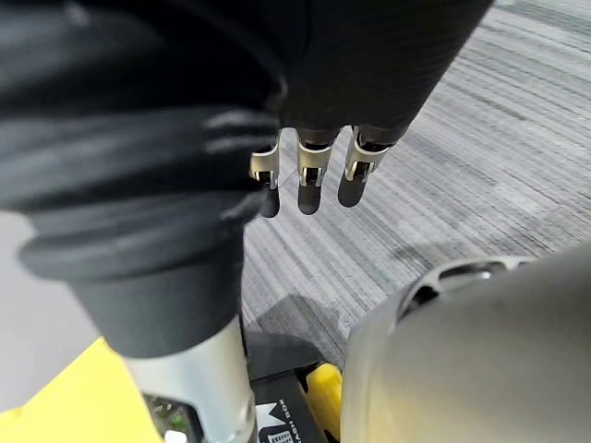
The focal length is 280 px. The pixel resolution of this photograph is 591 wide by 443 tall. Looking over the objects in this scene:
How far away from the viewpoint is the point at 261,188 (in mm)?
62

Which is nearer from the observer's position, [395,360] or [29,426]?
[395,360]

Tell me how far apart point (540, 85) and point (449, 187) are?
0.236 meters

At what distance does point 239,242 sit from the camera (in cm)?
6.2

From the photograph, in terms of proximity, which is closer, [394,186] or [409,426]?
[409,426]

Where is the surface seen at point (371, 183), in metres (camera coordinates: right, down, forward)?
(0.180, -0.106, 0.597)

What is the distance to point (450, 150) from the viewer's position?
0.534 metres

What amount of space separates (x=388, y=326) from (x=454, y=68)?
0.659m

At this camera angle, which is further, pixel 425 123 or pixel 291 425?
pixel 425 123

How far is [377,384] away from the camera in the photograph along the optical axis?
0.364 feet

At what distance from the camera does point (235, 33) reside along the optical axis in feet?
0.133

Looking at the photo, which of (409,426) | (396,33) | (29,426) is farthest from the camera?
(29,426)

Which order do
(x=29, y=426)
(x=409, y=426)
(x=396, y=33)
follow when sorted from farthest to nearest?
1. (x=29, y=426)
2. (x=409, y=426)
3. (x=396, y=33)

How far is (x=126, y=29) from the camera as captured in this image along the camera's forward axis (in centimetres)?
3.4

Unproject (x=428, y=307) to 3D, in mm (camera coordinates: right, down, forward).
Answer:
(54, 29, 106)

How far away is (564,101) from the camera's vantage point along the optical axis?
46.2cm

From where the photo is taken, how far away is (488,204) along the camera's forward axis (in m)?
0.480

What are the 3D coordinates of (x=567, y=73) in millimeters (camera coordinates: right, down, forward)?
(487, -277, 469)

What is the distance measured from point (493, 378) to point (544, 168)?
54.9cm

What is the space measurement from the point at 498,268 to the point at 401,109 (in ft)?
0.304

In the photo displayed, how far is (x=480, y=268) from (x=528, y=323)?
2.30 inches

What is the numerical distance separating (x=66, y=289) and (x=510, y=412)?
0.758 metres

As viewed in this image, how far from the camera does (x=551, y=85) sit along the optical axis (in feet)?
1.567
